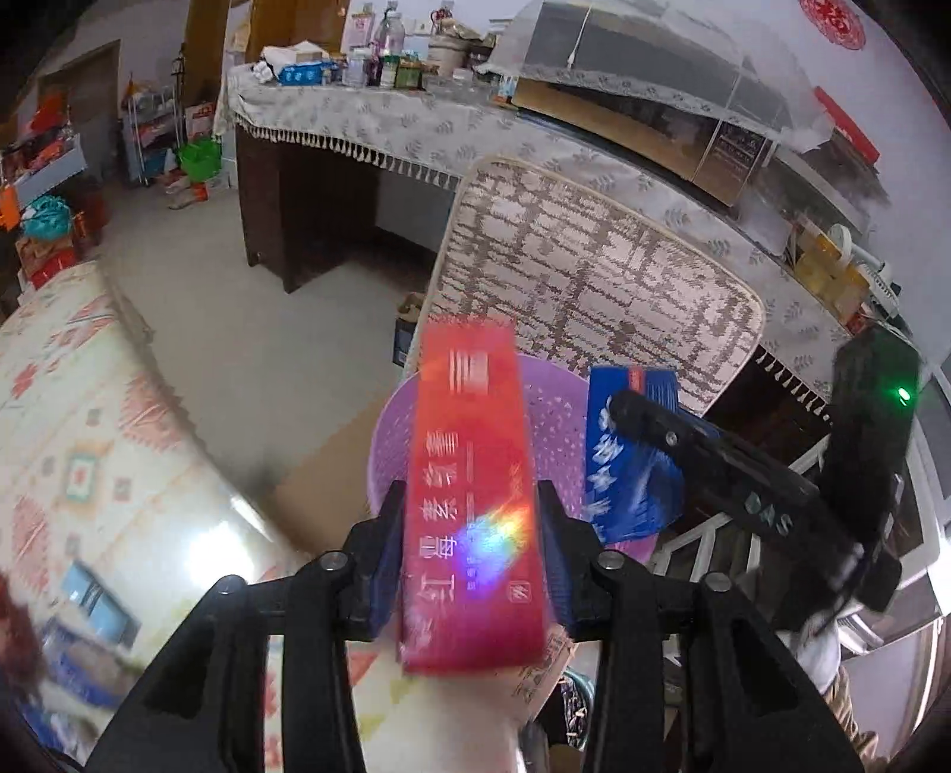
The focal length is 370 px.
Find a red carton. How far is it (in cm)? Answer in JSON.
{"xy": [474, 588], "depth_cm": 9.2}
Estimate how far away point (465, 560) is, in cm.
9.8
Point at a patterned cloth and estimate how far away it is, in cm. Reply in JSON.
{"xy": [427, 138], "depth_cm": 66.3}
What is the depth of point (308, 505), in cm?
41.4
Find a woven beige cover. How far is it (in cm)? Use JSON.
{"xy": [592, 283], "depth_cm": 38.6}
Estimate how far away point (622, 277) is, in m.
0.370
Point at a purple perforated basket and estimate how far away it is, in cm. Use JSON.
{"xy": [556, 395], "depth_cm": 29.1}
